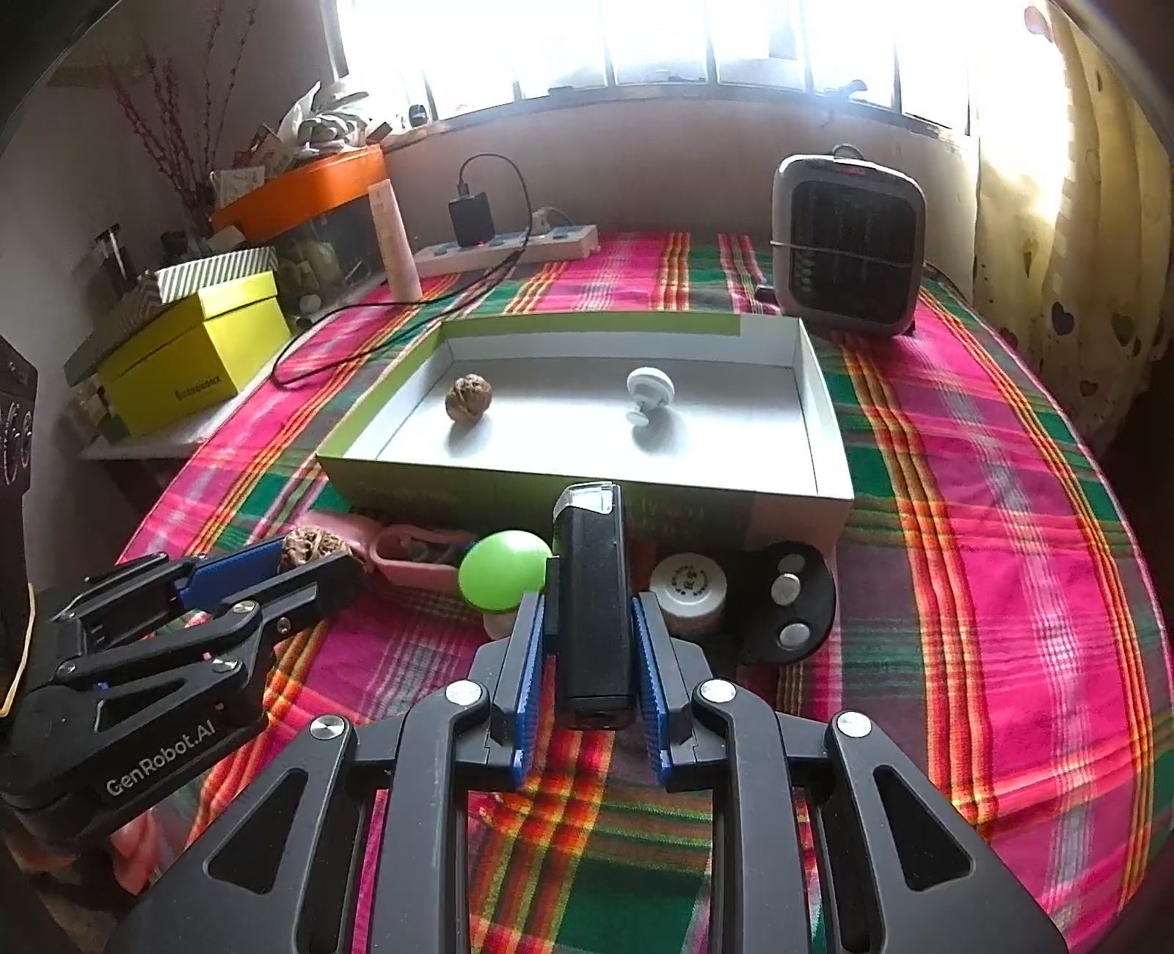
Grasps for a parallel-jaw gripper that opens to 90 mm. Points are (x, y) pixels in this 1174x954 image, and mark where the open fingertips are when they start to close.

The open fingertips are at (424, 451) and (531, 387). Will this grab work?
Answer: Yes

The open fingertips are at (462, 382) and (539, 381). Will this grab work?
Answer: No

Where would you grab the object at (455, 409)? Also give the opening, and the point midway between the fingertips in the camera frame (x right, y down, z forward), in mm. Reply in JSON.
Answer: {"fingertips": [[429, 434], [514, 391]], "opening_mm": 56, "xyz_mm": [-65, -46, 254]}

